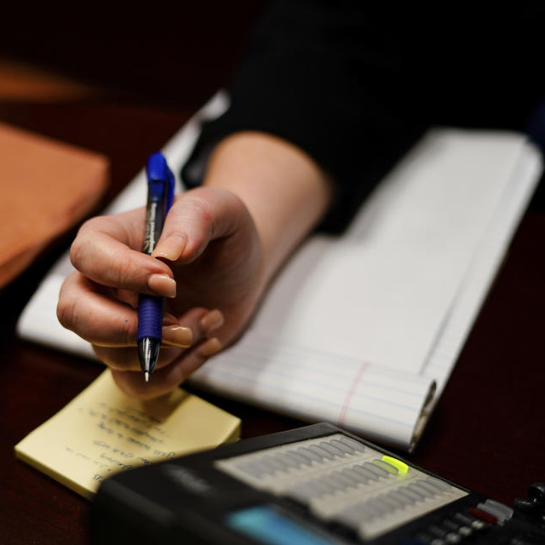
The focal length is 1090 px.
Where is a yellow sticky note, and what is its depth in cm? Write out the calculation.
Pixel: (122, 433)
Edge pixels: (14, 450), (238, 418)
Size in pixels = √((238 − 14)² + (450 − 418)²) = 226 px
Real size ≈ 10.7 cm
Depth = focal length × real size / size in pixels = 1090 × 10.7 / 226 = 51.6 cm
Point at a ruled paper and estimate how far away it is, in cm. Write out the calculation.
Pixel: (363, 289)
Edge pixels: (22, 335), (537, 178)
Size in pixels = √((537 − 22)² + (335 − 178)²) = 538 px
Real size ≈ 29.6 cm
Depth = focal length × real size / size in pixels = 1090 × 29.6 / 538 = 60.0 cm
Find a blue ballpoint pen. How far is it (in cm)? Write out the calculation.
Pixel: (152, 238)
Edge pixels: (146, 381), (158, 152)
Size in pixels = √((158 − 146)² + (381 − 152)²) = 229 px
Real size ≈ 10.8 cm
Depth = focal length × real size / size in pixels = 1090 × 10.8 / 229 = 51.4 cm
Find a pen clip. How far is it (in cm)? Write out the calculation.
Pixel: (162, 176)
Edge pixels: (152, 153), (172, 205)
Size in pixels = √((172 − 152)² + (205 − 153)²) = 56 px
Real size ≈ 2.7 cm
Depth = focal length × real size / size in pixels = 1090 × 2.7 / 56 = 52.6 cm
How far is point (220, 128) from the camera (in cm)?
67.8
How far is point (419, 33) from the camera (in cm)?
72.2
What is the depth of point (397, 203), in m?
0.691
